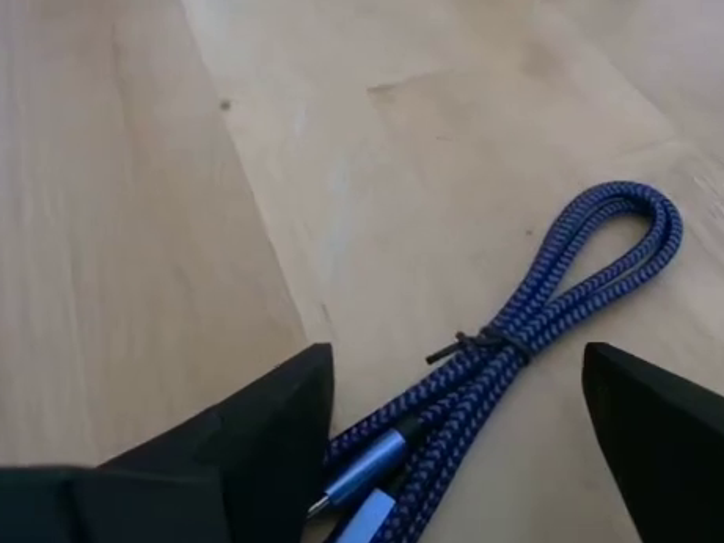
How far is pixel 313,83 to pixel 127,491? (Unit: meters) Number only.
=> 0.150
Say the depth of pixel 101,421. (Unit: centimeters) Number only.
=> 10.8
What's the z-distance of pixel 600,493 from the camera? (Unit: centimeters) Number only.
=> 10.0
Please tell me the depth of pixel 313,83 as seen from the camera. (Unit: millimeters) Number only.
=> 170
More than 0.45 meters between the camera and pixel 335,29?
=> no
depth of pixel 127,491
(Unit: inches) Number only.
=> 1.7
